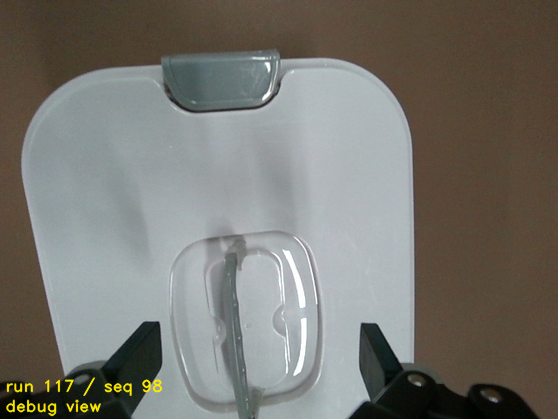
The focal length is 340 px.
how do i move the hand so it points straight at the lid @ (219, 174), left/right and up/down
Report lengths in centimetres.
left: 2.6; up: 8.1
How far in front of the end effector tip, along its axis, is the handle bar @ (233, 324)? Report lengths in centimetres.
5.1
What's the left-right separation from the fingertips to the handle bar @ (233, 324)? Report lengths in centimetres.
left: 2.0
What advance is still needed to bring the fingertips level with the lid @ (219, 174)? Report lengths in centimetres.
4.2
